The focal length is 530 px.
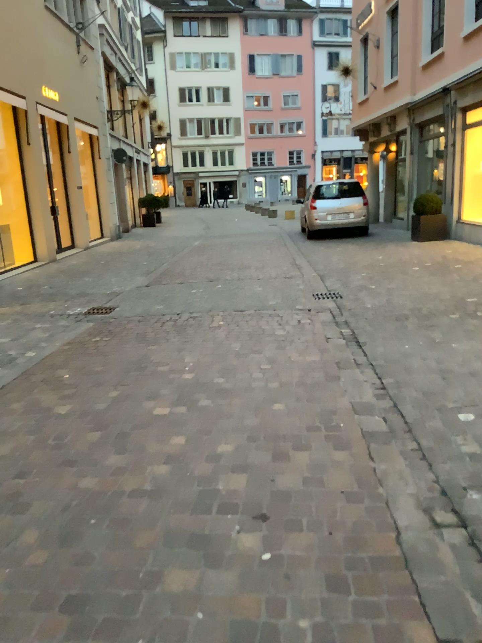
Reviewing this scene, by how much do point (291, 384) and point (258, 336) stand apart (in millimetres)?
1247

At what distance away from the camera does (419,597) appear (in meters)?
1.72

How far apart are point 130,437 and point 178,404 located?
0.51 m

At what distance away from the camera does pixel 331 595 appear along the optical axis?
1738 millimetres

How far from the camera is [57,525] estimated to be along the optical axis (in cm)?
218

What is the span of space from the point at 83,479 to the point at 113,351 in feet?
7.25

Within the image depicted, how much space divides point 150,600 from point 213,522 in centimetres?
46

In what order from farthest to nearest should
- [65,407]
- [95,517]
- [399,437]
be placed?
[65,407], [399,437], [95,517]

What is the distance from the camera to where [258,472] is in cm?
253

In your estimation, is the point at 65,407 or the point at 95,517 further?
the point at 65,407

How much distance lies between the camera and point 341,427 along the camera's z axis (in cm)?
298

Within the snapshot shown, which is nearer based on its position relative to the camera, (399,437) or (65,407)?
(399,437)

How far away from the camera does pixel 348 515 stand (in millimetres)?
2162

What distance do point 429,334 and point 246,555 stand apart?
10.8 feet

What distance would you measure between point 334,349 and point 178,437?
191 centimetres

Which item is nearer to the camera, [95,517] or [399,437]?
[95,517]

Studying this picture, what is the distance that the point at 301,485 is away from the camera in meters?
2.40

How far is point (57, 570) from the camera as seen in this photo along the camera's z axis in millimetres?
1910

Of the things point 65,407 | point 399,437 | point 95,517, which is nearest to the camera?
point 95,517

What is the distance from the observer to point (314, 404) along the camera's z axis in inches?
130

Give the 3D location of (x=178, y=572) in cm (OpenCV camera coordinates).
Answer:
(-22, 91, 187)

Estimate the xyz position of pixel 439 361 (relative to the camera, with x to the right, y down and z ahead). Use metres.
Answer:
(1.50, 0.35, 3.97)

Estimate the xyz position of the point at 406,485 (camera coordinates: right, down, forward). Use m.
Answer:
(0.75, 0.76, 2.37)
